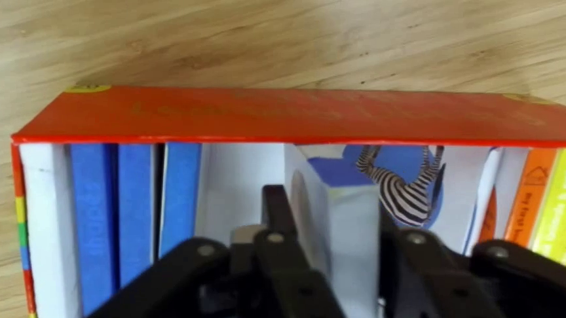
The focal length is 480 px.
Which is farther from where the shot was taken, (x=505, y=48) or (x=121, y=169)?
(x=505, y=48)

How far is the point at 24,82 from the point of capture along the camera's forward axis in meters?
0.244

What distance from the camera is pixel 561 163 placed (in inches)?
8.00

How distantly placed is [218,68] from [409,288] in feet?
0.565

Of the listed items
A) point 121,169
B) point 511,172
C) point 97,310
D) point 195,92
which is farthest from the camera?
point 195,92

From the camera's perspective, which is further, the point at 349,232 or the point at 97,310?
the point at 349,232

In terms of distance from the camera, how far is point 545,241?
0.216 meters

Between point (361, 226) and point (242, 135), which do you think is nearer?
point (361, 226)

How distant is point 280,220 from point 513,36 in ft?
0.683

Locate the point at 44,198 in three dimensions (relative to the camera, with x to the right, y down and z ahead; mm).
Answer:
(-90, 15, 173)

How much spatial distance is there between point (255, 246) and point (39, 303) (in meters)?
0.119

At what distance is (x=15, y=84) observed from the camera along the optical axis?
0.244 meters

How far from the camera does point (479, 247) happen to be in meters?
0.130

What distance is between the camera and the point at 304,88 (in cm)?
27.1

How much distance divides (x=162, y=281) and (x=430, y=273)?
2.35 inches

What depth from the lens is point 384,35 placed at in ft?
0.877

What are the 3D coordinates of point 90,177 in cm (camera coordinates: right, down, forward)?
(-7.2, 0.7, 17.3)

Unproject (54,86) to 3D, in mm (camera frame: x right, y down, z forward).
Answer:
(-123, -39, 247)

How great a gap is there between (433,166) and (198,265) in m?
0.145

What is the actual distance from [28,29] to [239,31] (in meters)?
0.109

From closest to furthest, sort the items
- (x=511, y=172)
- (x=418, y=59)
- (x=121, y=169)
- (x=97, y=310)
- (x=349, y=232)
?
(x=97, y=310), (x=349, y=232), (x=121, y=169), (x=511, y=172), (x=418, y=59)

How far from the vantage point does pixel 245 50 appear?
0.844 feet

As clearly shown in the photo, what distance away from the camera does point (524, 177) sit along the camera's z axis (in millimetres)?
205
